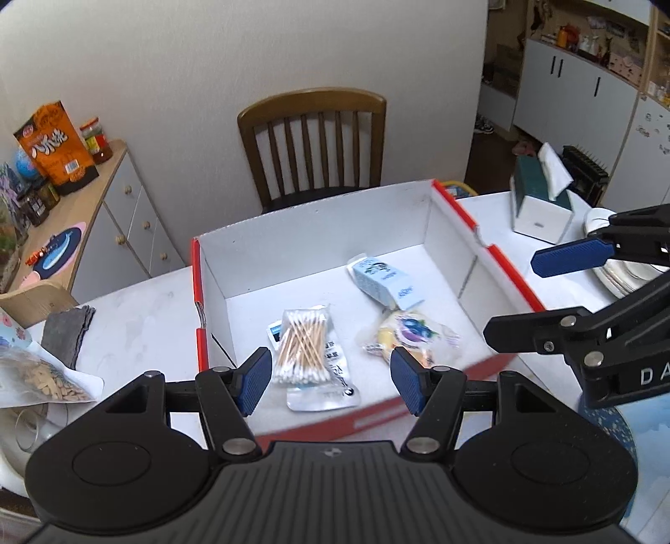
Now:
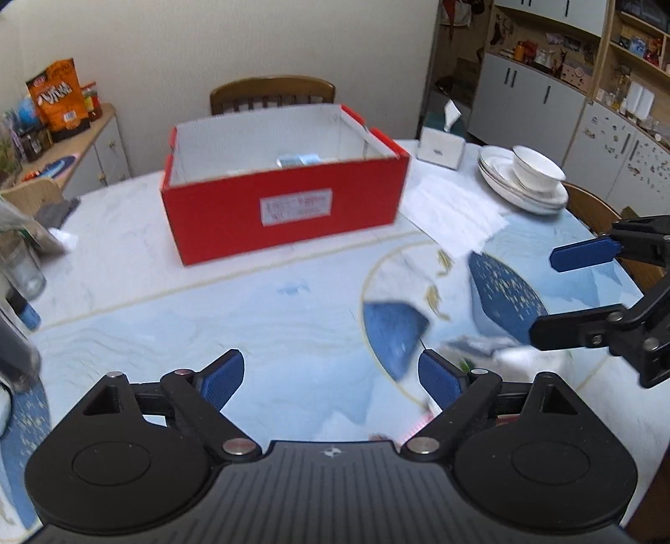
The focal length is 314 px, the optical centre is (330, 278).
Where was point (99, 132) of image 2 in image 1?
[109, 181]
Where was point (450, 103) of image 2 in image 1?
[552, 154]
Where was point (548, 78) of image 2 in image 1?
[596, 68]
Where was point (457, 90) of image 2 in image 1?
[499, 78]
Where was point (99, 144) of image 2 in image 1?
[111, 197]
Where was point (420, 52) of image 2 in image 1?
[473, 50]
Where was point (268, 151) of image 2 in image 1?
[333, 249]
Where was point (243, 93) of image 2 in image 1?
[277, 112]
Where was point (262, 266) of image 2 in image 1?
hidden
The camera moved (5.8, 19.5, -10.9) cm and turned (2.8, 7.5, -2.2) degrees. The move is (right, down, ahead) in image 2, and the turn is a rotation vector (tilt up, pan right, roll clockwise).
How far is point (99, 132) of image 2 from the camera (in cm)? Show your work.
Match in image 1: (109, 181)
Lens distortion: too large to triangulate
Depth by eye ≈ 64.8 cm
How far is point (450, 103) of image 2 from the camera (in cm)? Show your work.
Match in image 1: (552, 154)
Lens distortion: too large to triangulate
Depth by eye ≈ 53.4 cm
